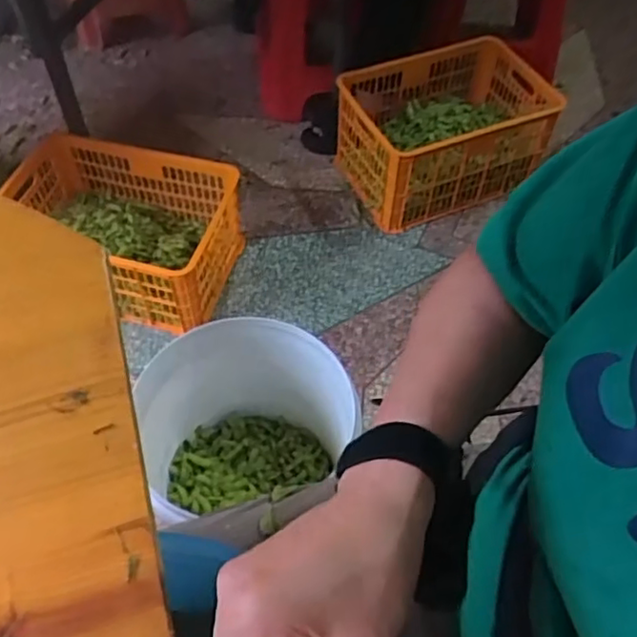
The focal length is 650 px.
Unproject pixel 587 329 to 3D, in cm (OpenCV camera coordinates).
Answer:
(12.9, 0.5, 31.0)

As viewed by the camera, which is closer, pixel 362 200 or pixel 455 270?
pixel 455 270

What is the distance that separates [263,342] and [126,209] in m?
0.678

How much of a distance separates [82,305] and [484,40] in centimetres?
145.1

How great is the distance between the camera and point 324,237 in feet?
4.955

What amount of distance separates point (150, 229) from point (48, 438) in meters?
1.095

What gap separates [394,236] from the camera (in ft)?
4.914

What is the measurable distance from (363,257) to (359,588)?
48.77 inches

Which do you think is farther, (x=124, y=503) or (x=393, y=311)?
(x=393, y=311)

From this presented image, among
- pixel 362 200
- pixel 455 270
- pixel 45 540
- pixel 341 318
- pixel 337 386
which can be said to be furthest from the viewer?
pixel 362 200

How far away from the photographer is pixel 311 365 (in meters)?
0.949

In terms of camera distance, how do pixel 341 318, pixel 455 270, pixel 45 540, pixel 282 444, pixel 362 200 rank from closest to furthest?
pixel 45 540 → pixel 455 270 → pixel 282 444 → pixel 341 318 → pixel 362 200

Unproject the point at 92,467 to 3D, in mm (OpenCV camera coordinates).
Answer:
(-132, 87, 376)

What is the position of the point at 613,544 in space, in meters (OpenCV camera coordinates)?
(0.133, 0.102, 0.290)

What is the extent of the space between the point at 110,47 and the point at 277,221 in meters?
0.915

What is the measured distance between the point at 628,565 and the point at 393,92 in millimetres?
1407

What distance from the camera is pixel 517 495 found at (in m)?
0.424

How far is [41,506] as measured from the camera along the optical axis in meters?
0.362

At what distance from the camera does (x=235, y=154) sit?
1673 mm

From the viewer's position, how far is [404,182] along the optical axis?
1.371 meters

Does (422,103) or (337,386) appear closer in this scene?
(337,386)

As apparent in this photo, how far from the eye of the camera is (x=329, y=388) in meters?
0.935

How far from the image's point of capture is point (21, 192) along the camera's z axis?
148.4 cm
